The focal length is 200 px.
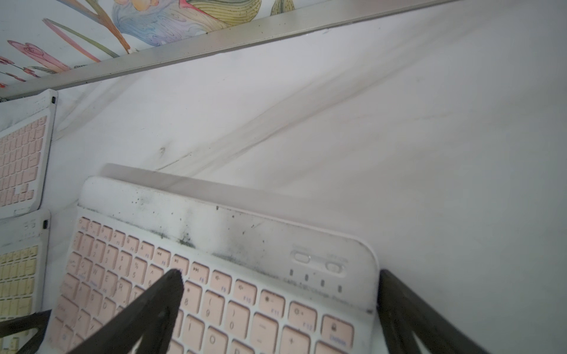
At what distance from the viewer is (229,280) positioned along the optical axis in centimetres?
11.0

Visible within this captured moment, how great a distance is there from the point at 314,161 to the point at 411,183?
2.02 inches

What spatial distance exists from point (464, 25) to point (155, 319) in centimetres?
19.7

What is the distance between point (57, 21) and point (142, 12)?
112mm

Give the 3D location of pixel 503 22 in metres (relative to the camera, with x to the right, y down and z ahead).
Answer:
(0.114, -0.069, 0.099)

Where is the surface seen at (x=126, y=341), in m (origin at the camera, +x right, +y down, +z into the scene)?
(-0.048, 0.051, 0.063)

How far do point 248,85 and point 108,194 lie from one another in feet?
0.446

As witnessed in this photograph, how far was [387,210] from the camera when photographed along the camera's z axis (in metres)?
0.103

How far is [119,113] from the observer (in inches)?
8.01

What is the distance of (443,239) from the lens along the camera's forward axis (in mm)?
93

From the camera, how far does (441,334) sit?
0.196 feet

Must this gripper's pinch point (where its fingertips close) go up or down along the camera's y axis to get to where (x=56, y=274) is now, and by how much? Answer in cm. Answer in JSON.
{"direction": "down", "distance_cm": 4.6}

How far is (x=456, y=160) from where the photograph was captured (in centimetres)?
9.6

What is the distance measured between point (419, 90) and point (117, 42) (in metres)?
0.315

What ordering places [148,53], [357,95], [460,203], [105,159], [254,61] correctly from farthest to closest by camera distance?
[148,53], [105,159], [254,61], [357,95], [460,203]

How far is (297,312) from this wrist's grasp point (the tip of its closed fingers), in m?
0.018

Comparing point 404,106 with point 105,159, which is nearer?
point 404,106

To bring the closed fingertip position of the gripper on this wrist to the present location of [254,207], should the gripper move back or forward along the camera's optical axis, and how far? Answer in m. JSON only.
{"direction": "forward", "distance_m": 0.033}

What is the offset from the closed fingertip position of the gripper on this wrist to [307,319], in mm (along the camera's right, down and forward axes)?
(14, 17, 1)

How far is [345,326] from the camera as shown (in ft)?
0.296

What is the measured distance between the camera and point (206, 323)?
110 millimetres

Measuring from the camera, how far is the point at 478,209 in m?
0.090

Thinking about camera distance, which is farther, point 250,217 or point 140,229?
point 140,229

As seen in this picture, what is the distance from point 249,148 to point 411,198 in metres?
0.100

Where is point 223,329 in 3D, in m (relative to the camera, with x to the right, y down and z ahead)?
(-0.029, 0.080, 0.107)

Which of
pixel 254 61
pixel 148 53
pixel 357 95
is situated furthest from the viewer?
pixel 148 53
